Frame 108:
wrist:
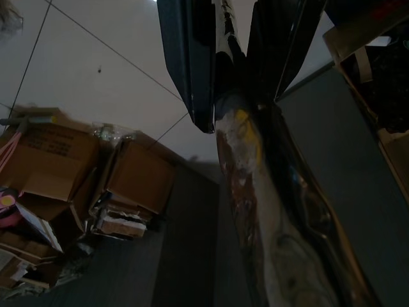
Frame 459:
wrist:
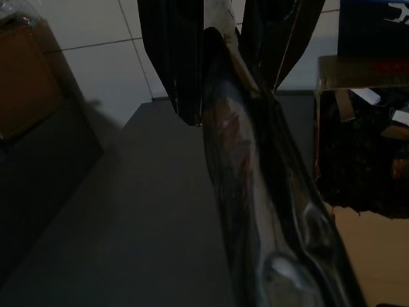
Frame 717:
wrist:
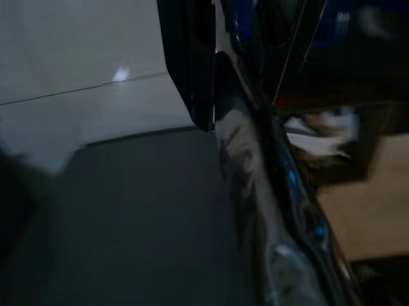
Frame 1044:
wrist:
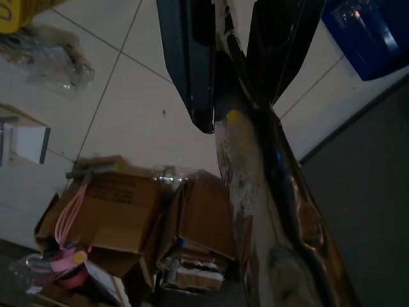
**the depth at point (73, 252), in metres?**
0.834 m

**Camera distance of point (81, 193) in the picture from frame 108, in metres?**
1.054 m

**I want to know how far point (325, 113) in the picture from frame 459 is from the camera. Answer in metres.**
0.740 m

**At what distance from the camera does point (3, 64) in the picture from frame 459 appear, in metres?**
0.818 m

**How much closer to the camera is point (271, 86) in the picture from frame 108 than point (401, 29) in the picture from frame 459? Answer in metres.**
0.633 m

